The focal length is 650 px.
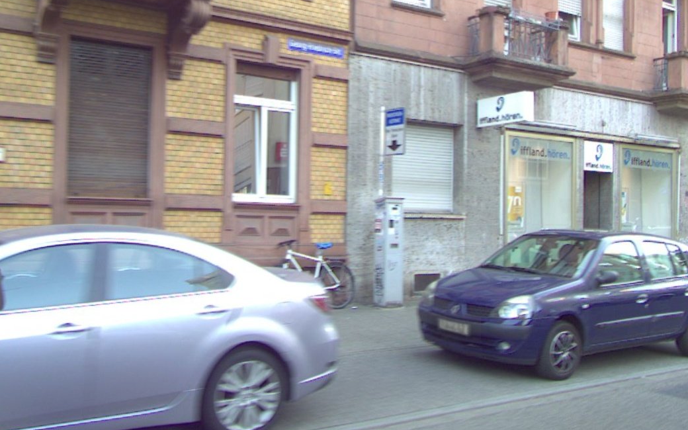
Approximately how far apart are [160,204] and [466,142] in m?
6.21

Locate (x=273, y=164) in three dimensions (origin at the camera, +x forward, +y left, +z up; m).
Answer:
(12.18, 1.35, 0.91)

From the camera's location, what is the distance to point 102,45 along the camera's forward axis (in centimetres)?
869

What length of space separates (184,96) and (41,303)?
4.96 metres

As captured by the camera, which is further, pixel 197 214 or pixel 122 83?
pixel 197 214

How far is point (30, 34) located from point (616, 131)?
498 inches

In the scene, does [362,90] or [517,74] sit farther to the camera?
[517,74]

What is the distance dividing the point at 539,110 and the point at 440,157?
2.74 meters

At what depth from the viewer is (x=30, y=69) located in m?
7.98

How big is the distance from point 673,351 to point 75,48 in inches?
329

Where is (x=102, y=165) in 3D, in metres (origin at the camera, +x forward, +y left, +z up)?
(8.70, 3.36, 0.66)

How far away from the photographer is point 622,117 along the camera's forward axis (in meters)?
15.7

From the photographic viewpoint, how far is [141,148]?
29.8ft

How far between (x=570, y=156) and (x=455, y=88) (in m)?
3.55

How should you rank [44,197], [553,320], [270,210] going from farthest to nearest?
1. [270,210]
2. [44,197]
3. [553,320]

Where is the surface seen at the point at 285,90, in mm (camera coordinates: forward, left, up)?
(10670, 980, 1981)

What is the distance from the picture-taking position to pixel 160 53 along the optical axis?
8.99m

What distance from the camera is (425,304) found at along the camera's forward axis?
733 centimetres

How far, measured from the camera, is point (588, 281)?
7164mm

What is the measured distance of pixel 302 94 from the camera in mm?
10488

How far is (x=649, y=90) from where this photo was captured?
16001 mm

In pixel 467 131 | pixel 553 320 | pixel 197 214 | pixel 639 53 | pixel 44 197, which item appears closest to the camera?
pixel 553 320

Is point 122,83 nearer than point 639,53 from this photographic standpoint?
Yes
